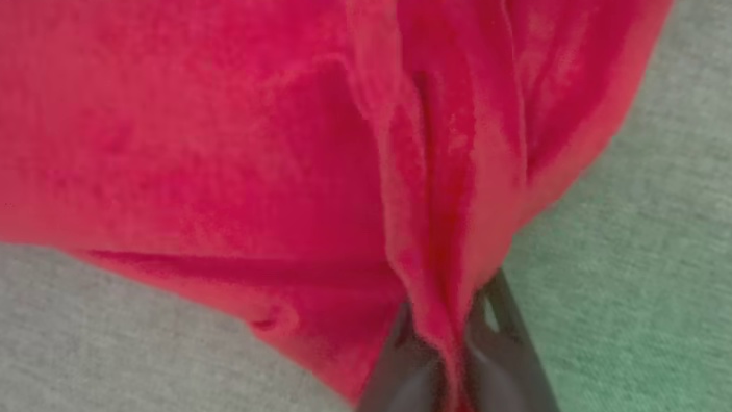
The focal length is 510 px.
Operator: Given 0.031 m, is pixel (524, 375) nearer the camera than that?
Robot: no
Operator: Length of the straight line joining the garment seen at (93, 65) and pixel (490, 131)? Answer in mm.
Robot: 81
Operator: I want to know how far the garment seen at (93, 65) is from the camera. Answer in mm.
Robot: 109
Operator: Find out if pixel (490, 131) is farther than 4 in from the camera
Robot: no
